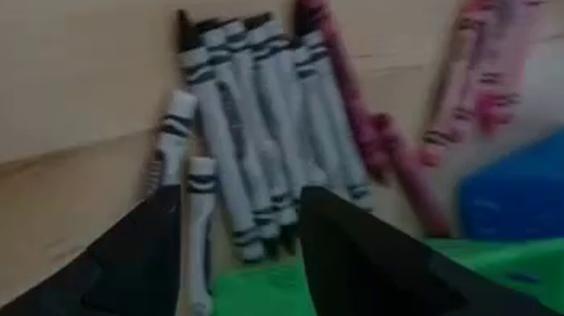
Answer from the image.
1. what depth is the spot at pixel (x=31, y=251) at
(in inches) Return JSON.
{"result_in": 5.6}
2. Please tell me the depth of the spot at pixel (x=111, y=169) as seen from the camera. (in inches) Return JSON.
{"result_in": 6.1}
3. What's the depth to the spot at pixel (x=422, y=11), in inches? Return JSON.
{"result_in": 9.8}
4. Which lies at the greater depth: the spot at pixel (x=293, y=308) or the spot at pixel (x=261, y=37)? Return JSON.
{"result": "spot at pixel (x=261, y=37)"}
